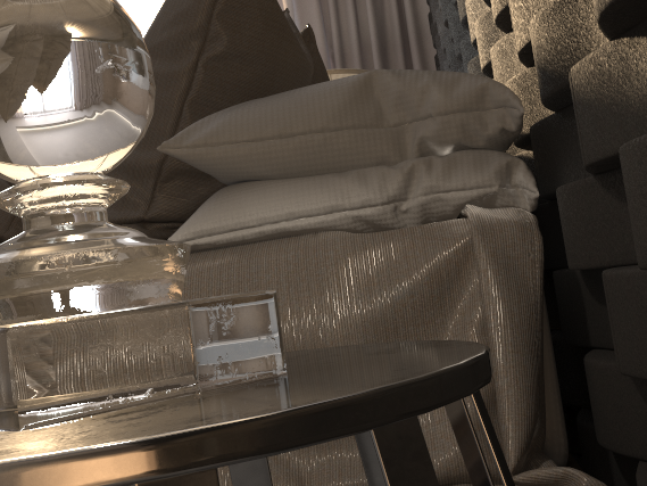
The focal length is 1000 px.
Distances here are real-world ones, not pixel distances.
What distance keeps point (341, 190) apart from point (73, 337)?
0.77m

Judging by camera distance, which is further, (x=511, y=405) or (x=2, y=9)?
(x=511, y=405)

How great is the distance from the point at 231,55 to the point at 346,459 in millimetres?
733

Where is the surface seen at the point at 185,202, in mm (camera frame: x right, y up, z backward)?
(-219, 66, -1604)

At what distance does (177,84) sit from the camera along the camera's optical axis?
62.5 inches

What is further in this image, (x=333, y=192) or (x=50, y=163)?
(x=333, y=192)

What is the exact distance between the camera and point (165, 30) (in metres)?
1.60

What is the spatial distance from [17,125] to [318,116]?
0.77 metres

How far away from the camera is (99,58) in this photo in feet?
1.84

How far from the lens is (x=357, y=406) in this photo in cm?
43

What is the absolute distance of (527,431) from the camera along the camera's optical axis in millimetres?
1066

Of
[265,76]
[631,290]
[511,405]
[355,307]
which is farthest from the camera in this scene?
[265,76]

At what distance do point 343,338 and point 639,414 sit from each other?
1.07 ft

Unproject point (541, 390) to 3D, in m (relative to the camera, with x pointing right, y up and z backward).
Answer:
(0.24, -0.16, -1.10)

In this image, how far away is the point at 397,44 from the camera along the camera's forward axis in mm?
4653

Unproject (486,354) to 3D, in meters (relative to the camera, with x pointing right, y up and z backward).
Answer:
(0.09, -0.06, -0.54)

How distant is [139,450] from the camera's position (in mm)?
385

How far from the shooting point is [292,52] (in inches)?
67.0

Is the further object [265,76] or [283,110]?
[265,76]

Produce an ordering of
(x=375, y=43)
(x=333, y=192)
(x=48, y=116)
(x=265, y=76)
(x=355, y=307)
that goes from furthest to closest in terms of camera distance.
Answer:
(x=375, y=43) → (x=265, y=76) → (x=333, y=192) → (x=355, y=307) → (x=48, y=116)

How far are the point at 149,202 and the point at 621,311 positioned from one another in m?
0.89

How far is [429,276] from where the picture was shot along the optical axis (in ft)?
3.80

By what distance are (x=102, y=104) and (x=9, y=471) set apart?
25 cm
